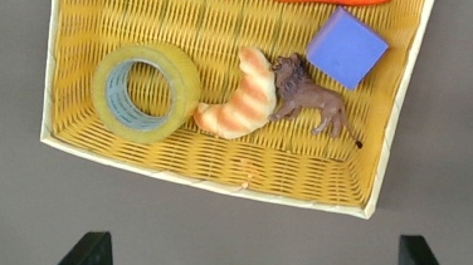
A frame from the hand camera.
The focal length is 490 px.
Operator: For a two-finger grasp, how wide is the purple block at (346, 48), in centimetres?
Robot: Looks like 6.7 centimetres.
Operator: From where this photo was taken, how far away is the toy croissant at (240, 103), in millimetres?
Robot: Maybe 563 millimetres.
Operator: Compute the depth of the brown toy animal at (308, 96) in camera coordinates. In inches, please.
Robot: About 21.8 inches.
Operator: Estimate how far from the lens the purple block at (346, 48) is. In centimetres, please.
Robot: 50.8 centimetres.
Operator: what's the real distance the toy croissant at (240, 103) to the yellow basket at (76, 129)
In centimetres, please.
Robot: About 20.1 centimetres.
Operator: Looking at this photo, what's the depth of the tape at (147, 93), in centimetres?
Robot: Close to 59.5 centimetres.
